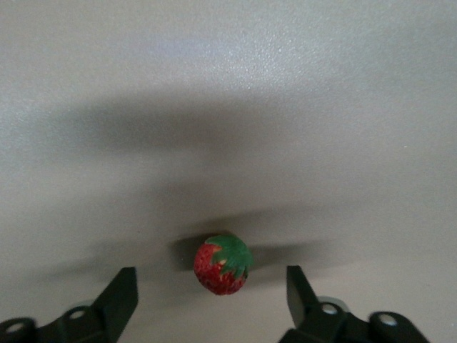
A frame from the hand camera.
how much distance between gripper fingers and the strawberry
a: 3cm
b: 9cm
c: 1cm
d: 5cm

a

